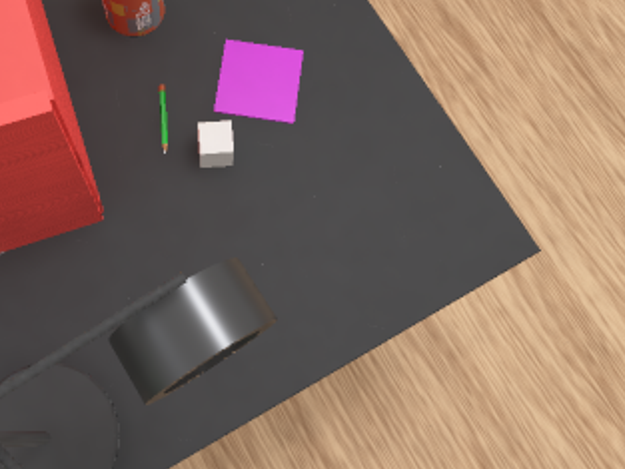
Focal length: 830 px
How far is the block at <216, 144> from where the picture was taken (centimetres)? Close to 91.5 centimeters.
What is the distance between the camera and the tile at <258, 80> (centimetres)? Roughly 99.0 centimeters from the viewpoint.
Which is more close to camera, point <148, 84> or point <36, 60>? I'd say point <36, 60>.
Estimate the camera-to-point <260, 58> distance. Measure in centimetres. I'd say 99.7 centimeters.
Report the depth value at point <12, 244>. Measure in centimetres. Estimated at 89.3 centimeters.
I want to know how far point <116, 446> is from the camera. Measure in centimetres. Point <116, 446> sits about 86.9 centimeters away.
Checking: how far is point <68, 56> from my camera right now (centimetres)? Around 97.0 centimeters.
